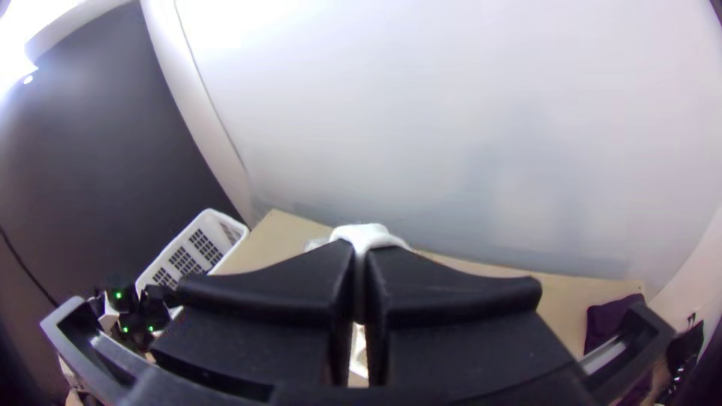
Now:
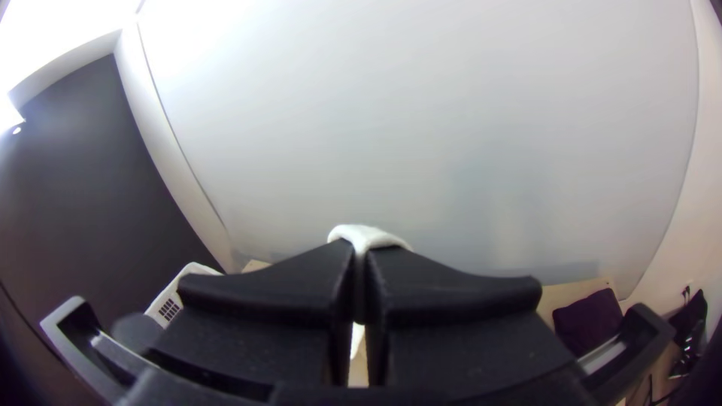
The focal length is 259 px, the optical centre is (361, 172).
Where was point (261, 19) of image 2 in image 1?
out of view
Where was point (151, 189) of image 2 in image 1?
[172, 133]
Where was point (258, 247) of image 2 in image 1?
[280, 196]
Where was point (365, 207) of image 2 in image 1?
[407, 162]
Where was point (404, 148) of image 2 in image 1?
[462, 101]
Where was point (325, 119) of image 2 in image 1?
[373, 59]
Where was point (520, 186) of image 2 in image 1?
[577, 164]
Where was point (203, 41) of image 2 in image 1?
out of view
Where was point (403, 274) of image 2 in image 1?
on the gripper
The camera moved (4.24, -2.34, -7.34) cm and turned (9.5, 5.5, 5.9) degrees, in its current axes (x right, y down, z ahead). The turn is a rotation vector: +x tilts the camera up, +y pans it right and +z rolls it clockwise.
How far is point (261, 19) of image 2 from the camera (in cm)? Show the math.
Match in image 1: out of view, so can't triangulate
Depth by eye ≈ 52.0 cm
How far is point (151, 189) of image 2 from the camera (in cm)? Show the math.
Match in image 1: (172, 133)
Lens distortion: too large to triangulate
Depth by eye ≈ 127.2 cm
